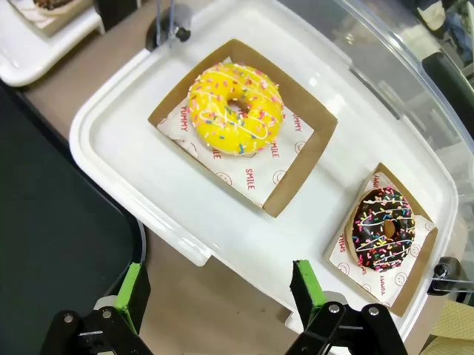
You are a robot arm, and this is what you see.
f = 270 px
> After turning the picture upside down, would the chocolate donut at [379, 248] end up nearer the top edge than the yellow donut at [235, 133]?
Yes.
> Which direction should a lid resting on the yellow donut at [235, 133] be shifted in the image to cover the chocolate donut at [379, 248] instead, left or right?
Right.
> A scanner reads this picture one horizontal line at a time, beginning with the top line. Which of the chocolate donut at [379, 248] or the yellow donut at [235, 133] does it reach first?
The yellow donut.
> With left and right reversed by mistake, which of the chocolate donut at [379, 248] or the yellow donut at [235, 133] would be picked as 'the one on the right'?
The yellow donut.
